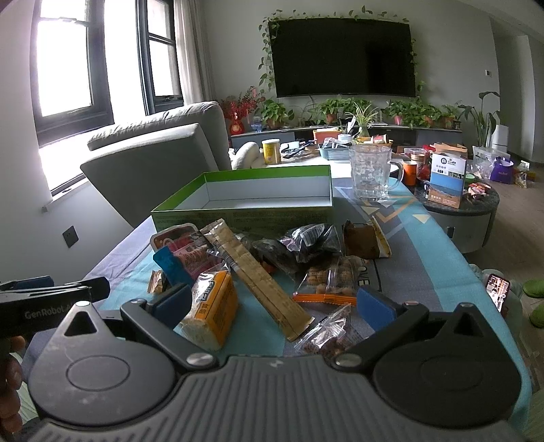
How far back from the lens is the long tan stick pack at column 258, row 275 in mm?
262 mm.

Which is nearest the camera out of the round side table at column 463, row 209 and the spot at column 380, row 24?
The round side table at column 463, row 209.

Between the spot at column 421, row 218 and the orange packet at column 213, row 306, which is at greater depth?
The spot at column 421, row 218.

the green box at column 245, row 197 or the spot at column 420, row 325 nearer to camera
The spot at column 420, row 325.

